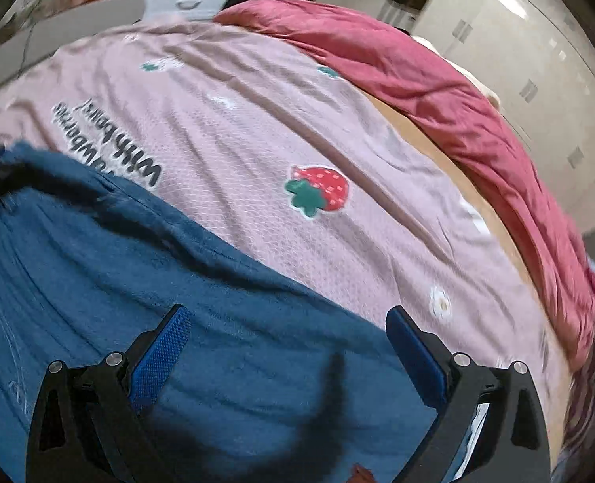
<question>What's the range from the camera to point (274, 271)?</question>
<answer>5.6 in</answer>
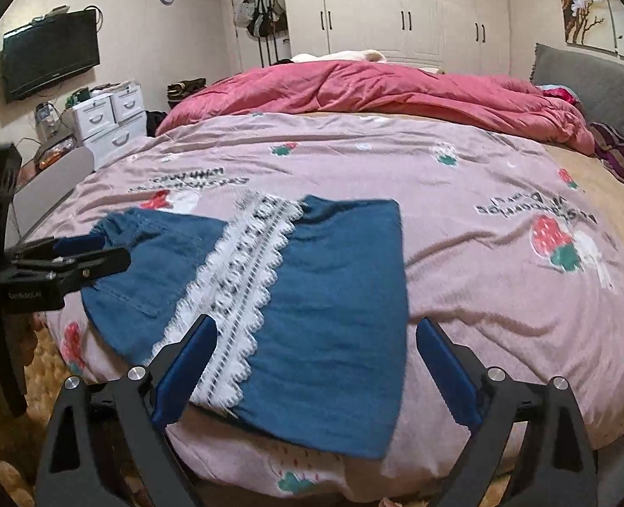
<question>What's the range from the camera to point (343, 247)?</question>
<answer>8.8 in</answer>
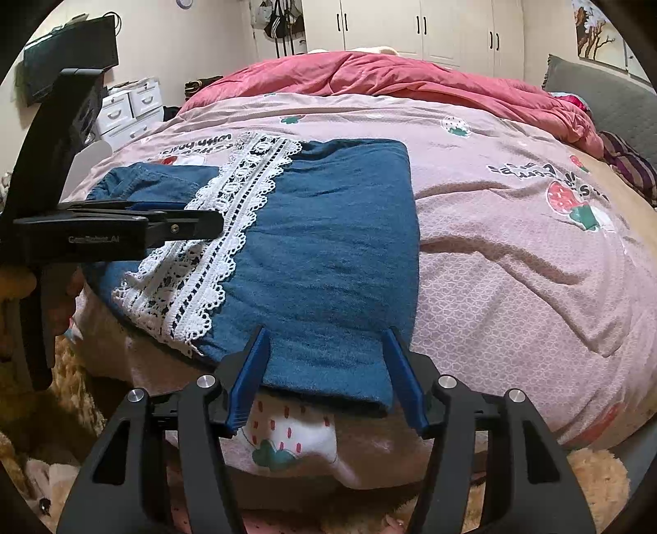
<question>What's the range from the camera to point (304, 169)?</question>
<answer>7.8 in</answer>
